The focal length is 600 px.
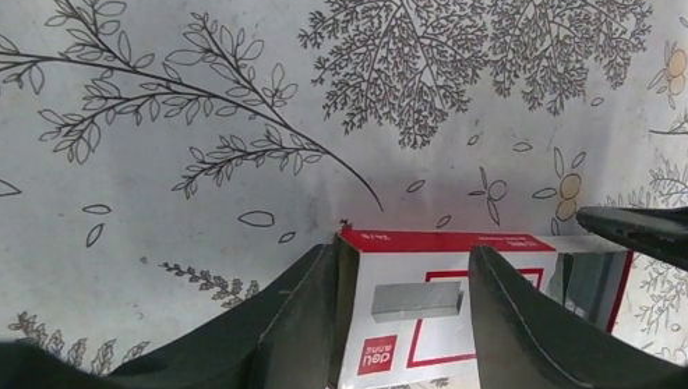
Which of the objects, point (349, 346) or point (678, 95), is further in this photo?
point (678, 95)

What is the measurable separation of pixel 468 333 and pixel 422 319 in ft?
0.06

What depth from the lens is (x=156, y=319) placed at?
13.9 centimetres

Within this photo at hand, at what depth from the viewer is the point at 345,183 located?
0.15m

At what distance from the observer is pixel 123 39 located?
0.391 feet

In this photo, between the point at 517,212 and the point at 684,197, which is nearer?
the point at 517,212

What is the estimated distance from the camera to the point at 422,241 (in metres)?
0.16

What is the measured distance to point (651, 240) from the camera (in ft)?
0.50

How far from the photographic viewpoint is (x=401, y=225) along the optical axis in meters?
0.16

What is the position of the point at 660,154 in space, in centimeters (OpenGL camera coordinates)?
(11.5, 1.5, -20.6)

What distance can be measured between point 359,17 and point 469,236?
0.07m

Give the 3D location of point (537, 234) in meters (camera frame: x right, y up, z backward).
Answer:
(0.063, -0.013, -0.189)

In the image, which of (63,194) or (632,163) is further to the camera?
(632,163)

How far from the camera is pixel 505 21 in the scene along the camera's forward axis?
0.16 m

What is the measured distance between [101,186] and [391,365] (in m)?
0.08

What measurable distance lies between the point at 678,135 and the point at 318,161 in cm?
14.4

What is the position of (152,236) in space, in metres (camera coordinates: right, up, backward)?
(-0.040, -0.009, -0.133)

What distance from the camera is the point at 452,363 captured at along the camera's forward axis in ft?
0.54

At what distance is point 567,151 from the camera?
0.18m

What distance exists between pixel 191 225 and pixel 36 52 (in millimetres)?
45

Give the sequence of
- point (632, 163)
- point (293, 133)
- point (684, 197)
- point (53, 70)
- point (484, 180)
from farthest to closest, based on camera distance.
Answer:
point (684, 197), point (632, 163), point (484, 180), point (293, 133), point (53, 70)

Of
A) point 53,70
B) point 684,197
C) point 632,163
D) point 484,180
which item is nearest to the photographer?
point 53,70

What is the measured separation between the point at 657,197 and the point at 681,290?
5.4cm
